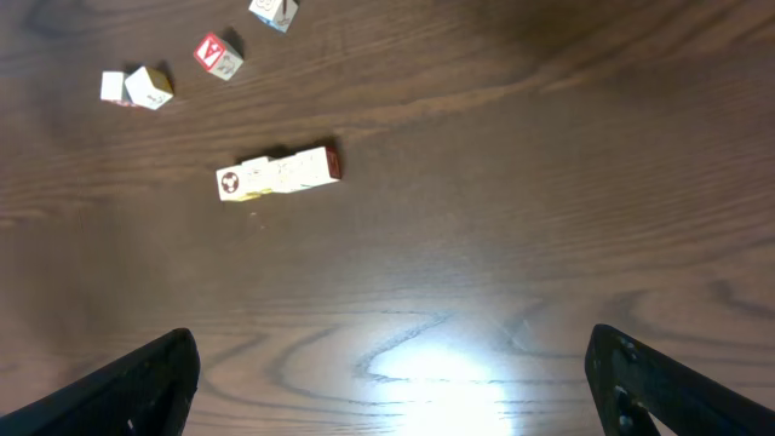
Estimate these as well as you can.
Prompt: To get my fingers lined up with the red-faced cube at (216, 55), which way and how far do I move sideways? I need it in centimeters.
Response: 17.1 cm left

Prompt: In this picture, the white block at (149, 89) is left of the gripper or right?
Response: left

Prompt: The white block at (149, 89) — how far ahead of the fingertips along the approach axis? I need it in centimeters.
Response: about 35.9 cm

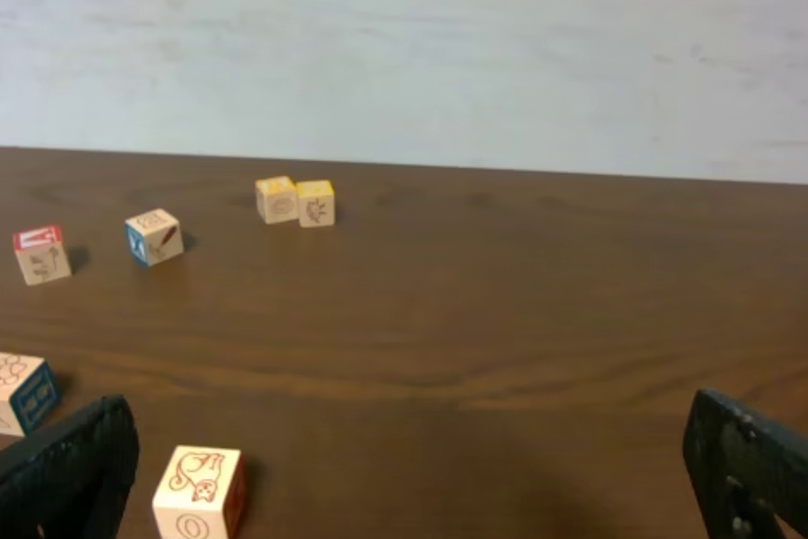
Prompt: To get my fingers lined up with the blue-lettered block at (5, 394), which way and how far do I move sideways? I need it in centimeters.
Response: 19.7 cm left

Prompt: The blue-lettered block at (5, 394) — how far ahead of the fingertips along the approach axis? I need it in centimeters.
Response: about 14.4 cm

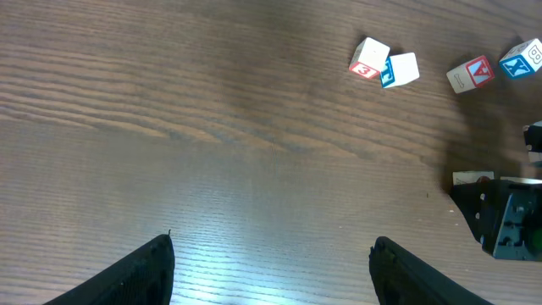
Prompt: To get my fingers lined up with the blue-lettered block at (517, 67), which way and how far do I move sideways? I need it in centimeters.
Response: 30.2 cm right

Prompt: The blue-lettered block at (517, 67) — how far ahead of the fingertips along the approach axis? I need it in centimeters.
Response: about 28.0 cm

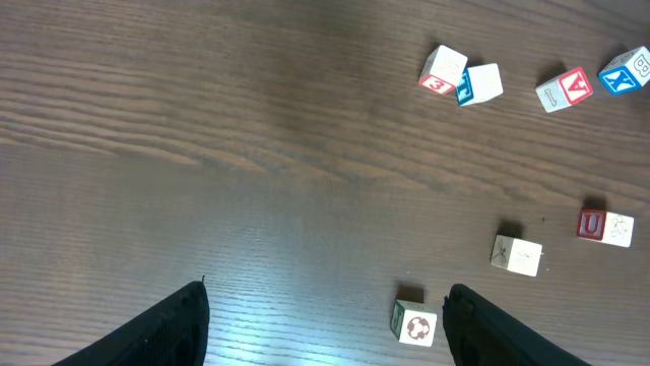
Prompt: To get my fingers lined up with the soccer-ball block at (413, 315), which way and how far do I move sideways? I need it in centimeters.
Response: 7.6 cm right

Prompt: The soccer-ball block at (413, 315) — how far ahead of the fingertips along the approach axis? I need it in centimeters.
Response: about 13.8 cm

